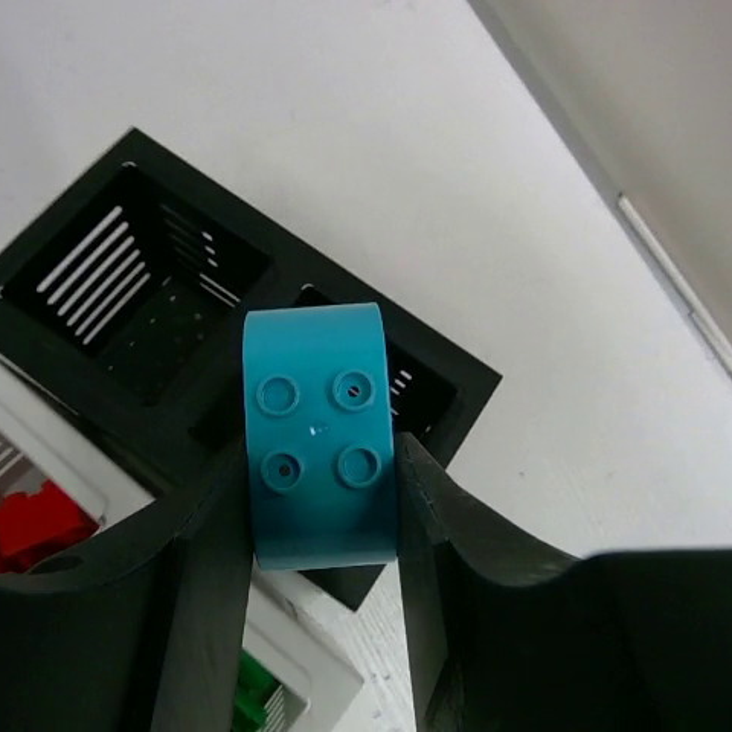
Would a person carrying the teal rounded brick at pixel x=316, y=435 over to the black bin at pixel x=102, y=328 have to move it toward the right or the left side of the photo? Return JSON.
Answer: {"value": "left"}
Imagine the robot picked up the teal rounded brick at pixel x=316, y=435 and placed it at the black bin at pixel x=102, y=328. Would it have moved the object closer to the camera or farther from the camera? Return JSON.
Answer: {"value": "farther"}
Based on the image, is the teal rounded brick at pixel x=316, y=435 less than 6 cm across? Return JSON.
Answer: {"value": true}
